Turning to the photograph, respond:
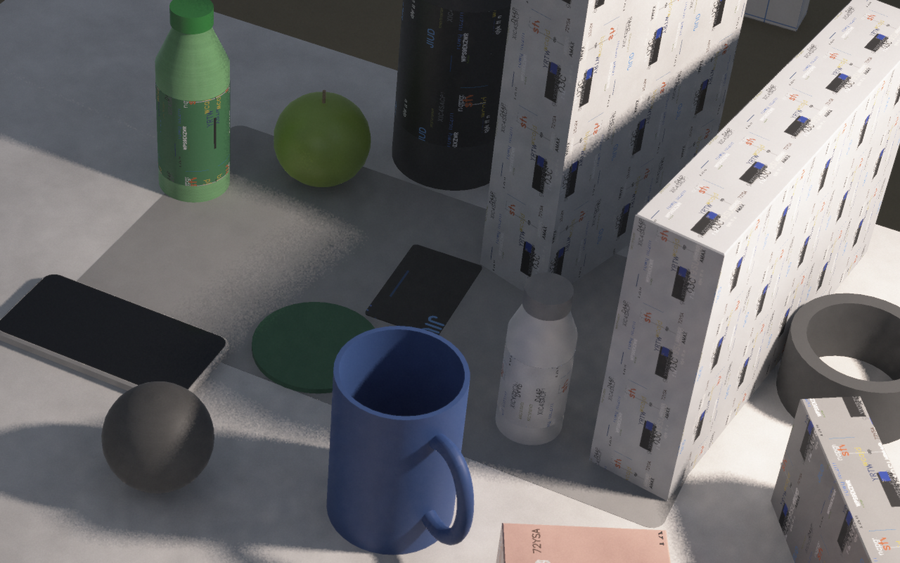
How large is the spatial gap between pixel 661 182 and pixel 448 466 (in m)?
0.350

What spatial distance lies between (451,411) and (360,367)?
0.077 meters

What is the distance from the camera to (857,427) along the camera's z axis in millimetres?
1028

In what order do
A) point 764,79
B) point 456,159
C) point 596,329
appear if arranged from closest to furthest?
point 596,329 < point 456,159 < point 764,79

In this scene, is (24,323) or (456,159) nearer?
(24,323)

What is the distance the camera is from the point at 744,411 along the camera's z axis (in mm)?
1162

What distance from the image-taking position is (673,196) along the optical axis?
1.003 meters

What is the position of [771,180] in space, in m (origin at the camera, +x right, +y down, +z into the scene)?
(0.186, -0.058, 1.022)

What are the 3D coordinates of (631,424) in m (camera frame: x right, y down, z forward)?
(0.111, 0.087, 1.076)

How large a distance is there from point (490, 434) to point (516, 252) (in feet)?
0.501

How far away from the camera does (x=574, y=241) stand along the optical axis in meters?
1.215

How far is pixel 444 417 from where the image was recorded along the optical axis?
98.2 cm

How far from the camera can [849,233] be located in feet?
4.002

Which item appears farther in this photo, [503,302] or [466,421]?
[503,302]

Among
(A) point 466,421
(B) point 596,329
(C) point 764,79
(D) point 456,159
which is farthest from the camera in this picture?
(C) point 764,79

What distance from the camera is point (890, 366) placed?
119.5 cm

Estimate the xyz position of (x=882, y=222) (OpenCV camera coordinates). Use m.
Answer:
(0.630, -0.085, 2.567)

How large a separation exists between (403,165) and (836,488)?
46.3 cm

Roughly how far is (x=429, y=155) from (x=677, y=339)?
1.127 ft

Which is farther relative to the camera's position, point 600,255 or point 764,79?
point 764,79

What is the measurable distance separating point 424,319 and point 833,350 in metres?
0.281

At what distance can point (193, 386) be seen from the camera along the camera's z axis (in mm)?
1128

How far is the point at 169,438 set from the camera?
102.4 cm
